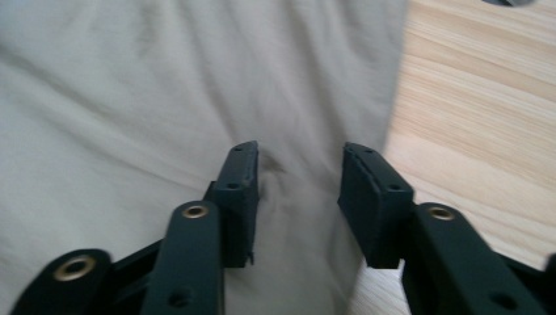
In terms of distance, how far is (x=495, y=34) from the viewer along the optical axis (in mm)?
164

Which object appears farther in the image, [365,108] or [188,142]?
[365,108]

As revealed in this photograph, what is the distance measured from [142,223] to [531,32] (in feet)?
0.747

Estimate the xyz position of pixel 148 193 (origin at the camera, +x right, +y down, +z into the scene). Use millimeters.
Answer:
(-53, 14, 117)

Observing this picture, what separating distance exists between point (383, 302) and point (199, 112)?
103 mm

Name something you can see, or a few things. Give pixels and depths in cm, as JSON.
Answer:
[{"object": "cloth", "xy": [164, 84], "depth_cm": 13.4}]

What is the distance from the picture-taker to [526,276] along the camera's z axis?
2.48 inches

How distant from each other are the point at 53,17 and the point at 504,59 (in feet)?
0.849

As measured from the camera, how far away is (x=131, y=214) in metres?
0.111

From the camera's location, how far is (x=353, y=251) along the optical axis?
0.345 ft

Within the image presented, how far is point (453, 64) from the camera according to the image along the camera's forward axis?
152 millimetres

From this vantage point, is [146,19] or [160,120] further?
[146,19]

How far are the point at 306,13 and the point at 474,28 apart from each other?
0.100 metres

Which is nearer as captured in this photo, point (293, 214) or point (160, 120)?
point (293, 214)

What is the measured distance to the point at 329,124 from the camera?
11.8 centimetres

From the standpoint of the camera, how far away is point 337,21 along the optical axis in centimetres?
16.2

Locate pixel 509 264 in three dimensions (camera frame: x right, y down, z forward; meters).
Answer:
(0.054, 0.024, 0.065)

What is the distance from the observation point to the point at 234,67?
0.141m
